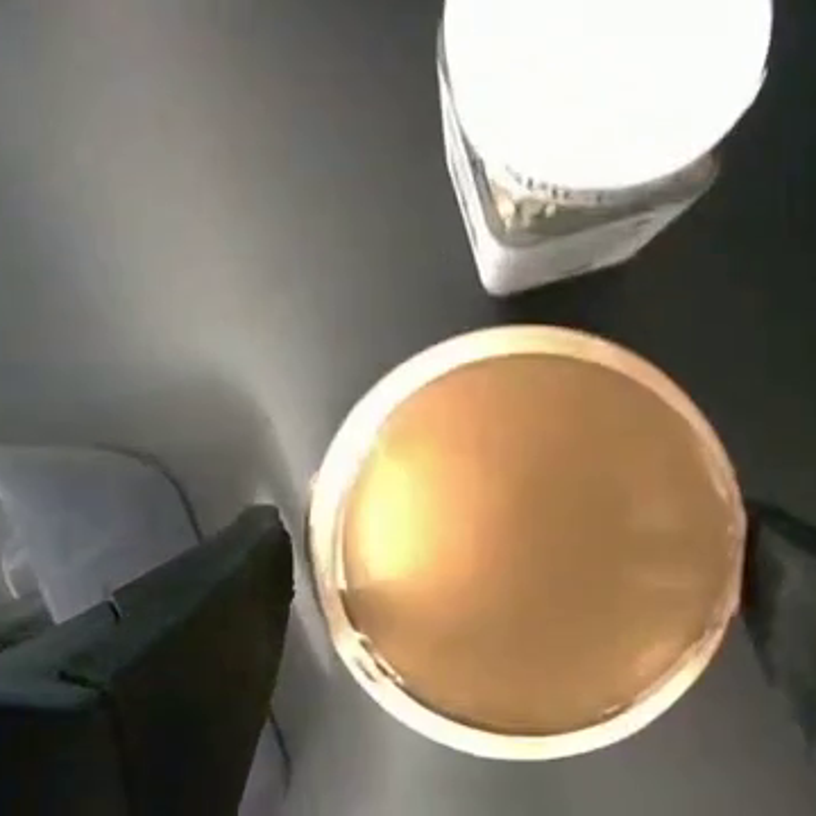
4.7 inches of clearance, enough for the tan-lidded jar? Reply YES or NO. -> YES
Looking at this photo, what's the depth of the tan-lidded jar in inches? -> Somewhere near 3.9 inches.
